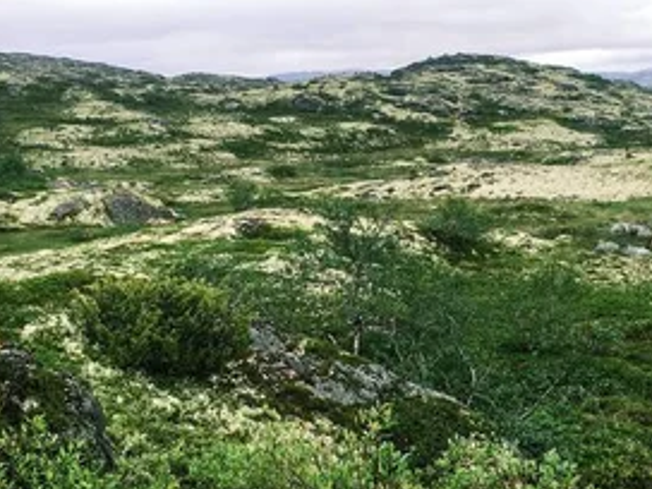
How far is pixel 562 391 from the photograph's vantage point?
40.9m

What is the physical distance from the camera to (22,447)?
718 inches

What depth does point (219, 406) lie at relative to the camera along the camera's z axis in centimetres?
2766

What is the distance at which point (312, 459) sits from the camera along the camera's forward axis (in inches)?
567

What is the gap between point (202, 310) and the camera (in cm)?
3077

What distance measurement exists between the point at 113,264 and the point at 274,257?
39.3 feet

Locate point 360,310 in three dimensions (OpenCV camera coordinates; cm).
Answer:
(211, 365, 4454)

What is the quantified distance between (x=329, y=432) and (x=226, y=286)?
21.1m

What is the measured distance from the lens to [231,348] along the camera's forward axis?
31073 millimetres

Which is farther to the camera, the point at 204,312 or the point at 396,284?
the point at 396,284

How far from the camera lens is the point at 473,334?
4774 centimetres

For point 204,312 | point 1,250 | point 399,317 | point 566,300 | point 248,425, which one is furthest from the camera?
point 1,250

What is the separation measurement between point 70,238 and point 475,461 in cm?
7434

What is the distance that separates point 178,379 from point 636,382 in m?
25.6

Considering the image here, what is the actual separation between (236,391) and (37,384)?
9.05 m

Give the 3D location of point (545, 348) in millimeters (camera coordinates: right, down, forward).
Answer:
(13461, 6455, 47313)

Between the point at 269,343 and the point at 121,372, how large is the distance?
6.17 meters

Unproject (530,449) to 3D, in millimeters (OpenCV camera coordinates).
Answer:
(9036, 8993, 34327)

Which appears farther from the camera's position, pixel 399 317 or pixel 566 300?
pixel 566 300

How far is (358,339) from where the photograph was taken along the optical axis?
143ft

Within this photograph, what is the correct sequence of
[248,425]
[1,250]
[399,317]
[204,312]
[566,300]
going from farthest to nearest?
[1,250] > [566,300] > [399,317] > [204,312] > [248,425]

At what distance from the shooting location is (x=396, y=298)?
45414 mm

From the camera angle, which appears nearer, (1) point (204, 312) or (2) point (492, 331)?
(1) point (204, 312)
